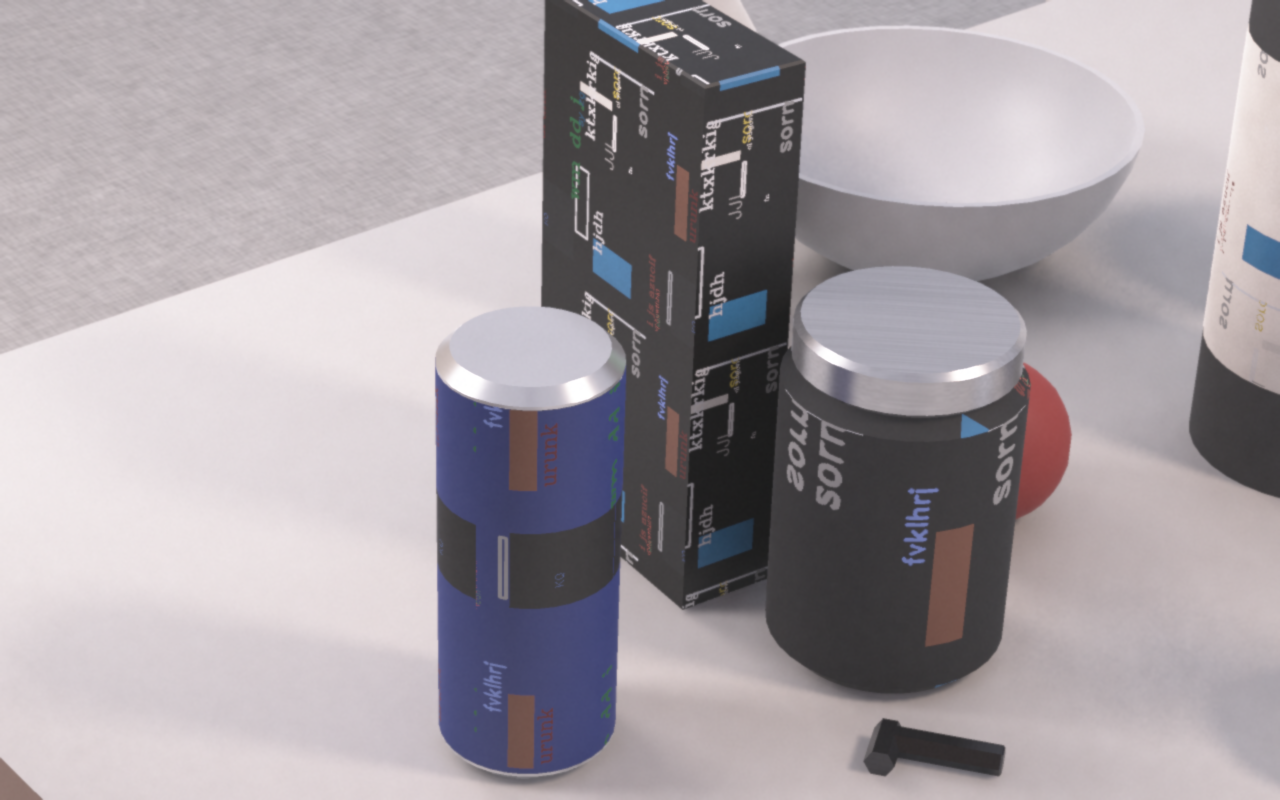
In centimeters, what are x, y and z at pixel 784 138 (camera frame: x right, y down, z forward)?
(4.3, -7.8, 84.2)

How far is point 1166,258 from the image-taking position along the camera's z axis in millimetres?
1129

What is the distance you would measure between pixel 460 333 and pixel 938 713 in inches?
7.79

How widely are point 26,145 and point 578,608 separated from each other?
1.985 metres

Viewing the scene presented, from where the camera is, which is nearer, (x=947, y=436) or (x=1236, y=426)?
(x=947, y=436)

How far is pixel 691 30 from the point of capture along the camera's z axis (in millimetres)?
849

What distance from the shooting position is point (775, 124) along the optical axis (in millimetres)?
838

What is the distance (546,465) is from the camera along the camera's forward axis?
774 mm

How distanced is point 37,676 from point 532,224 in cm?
34.1

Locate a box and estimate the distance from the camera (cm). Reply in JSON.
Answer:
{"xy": [678, 263], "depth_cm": 85.4}

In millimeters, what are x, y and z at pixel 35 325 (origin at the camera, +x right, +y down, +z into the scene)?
(-509, -63, 2388)

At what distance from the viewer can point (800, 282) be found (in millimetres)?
1103

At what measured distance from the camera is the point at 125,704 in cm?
85.9

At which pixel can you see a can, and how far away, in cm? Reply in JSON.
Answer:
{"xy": [528, 538], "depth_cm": 78.6}

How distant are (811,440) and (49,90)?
207.7 centimetres

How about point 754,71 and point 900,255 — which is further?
point 900,255

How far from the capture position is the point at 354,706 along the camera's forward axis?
0.862 m

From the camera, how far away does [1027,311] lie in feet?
3.570

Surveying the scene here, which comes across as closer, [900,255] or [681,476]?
[681,476]
